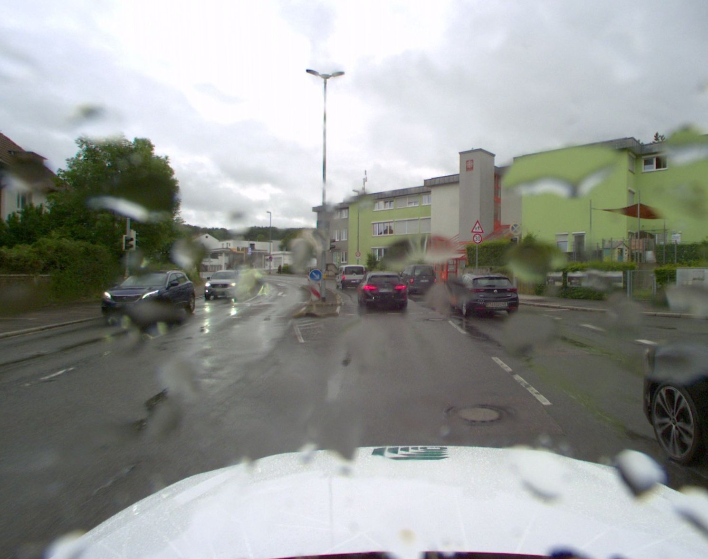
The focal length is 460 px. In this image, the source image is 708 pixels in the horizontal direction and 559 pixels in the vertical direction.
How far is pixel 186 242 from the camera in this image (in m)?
47.6

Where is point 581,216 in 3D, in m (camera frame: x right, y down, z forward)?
(18.49, -5.01, 35.17)

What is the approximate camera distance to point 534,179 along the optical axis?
38053mm

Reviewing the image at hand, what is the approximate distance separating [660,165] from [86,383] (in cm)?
4340

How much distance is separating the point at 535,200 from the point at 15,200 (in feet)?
116

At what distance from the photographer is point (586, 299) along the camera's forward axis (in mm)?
18856

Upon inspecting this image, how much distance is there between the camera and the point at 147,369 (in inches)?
307

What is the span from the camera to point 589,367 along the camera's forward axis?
683 centimetres

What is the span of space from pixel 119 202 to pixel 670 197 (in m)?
36.9

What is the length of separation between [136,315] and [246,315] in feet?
10.8

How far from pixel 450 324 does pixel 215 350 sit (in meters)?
6.44

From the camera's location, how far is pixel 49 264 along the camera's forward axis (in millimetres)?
20214

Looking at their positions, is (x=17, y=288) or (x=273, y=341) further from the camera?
(x=17, y=288)

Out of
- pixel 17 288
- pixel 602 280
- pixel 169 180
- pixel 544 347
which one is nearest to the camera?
pixel 544 347

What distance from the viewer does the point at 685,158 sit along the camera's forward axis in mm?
32014

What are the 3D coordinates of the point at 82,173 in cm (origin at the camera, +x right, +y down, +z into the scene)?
(-1374, -543, 2545)

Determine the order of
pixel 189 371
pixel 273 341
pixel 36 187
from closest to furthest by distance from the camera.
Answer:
pixel 189 371 → pixel 273 341 → pixel 36 187

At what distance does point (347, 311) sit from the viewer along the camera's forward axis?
1735cm

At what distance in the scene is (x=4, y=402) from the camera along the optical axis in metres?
6.21

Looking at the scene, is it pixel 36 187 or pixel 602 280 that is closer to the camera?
pixel 602 280

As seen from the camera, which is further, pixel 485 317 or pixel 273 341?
pixel 485 317

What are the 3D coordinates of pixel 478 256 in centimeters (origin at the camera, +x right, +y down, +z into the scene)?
(913, -165, 3233)

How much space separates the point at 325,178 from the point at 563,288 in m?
12.4
